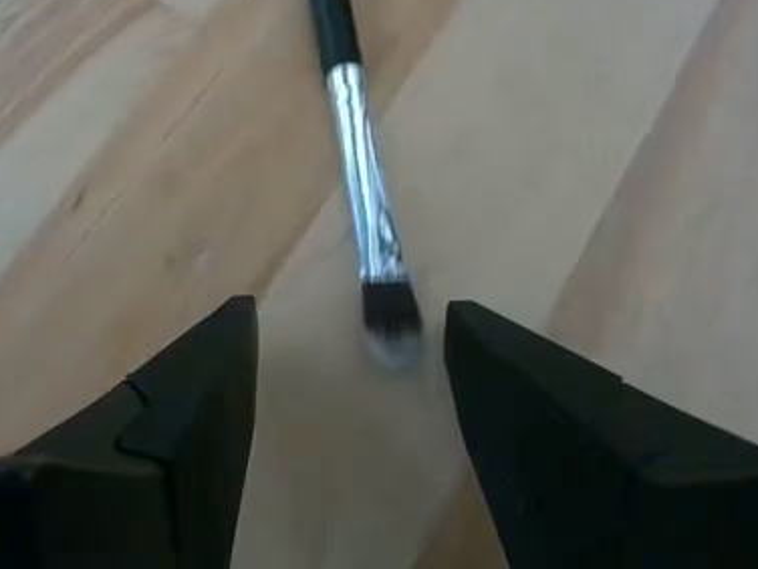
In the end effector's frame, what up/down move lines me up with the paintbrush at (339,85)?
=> up: 35 millimeters
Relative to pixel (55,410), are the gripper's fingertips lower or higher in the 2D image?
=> higher
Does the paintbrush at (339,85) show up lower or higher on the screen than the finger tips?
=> higher
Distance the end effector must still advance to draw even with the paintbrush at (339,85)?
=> roughly 32 millimeters
